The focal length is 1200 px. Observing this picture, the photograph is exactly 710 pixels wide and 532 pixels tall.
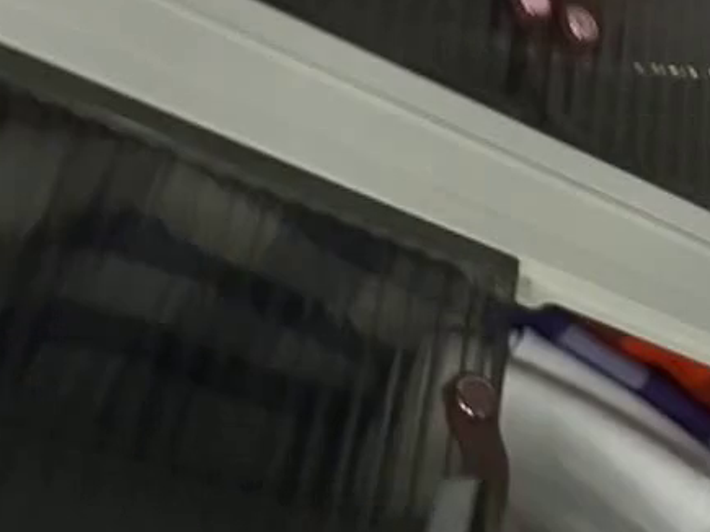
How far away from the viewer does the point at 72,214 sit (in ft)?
1.275

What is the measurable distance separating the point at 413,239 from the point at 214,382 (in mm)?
98

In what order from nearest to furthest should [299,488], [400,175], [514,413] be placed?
[299,488]
[400,175]
[514,413]

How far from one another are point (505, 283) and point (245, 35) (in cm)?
12.6

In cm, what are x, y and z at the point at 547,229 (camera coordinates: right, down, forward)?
(7.5, -1.5, 46.8)

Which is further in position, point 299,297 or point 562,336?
point 562,336

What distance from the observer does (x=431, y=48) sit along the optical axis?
19.07 inches

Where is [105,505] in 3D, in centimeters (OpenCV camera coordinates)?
(-6.8, 6.8, 35.0)

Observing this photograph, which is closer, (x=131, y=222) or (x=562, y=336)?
(x=131, y=222)

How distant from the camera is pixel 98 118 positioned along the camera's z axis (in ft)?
1.339

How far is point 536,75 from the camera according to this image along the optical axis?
1.646ft

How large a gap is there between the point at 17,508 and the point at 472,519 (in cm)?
22.7

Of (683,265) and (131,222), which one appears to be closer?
(131,222)

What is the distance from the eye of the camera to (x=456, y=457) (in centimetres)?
40.1

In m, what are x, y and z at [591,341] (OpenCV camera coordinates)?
(0.103, 0.033, 0.517)

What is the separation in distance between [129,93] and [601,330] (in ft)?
0.723

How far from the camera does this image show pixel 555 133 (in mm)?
492

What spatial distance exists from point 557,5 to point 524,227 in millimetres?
116

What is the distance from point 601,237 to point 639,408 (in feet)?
0.292

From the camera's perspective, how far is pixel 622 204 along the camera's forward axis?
488 millimetres

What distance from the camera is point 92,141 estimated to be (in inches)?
15.87

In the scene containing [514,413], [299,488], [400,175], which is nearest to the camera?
[299,488]

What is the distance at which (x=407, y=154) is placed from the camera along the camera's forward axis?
0.453 metres
